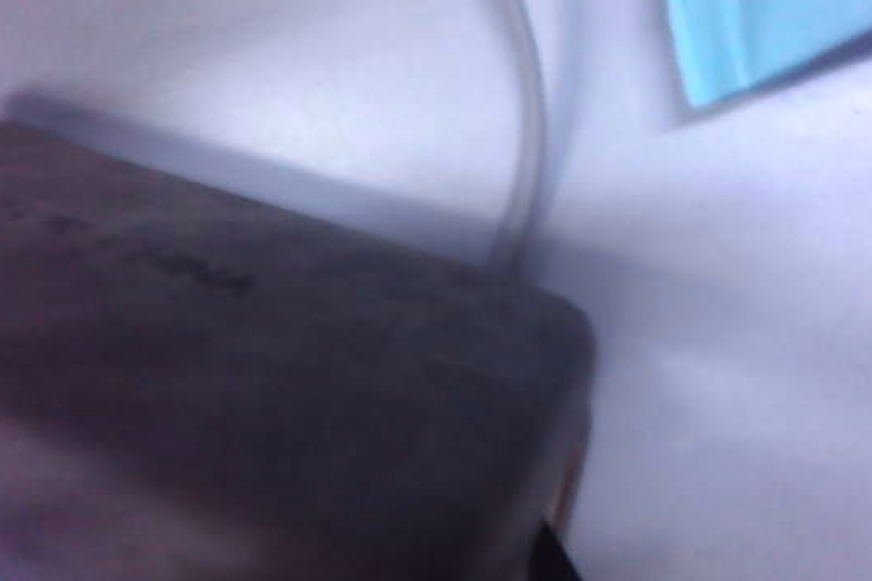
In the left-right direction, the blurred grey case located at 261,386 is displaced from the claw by 0.5 inches to the left.
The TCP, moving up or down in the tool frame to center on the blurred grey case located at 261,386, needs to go 1.2 inches up.
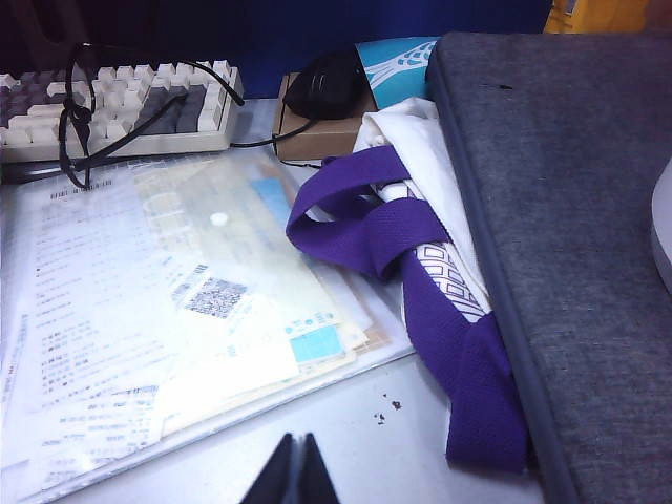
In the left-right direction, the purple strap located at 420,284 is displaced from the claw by 1.8 inches to the right.
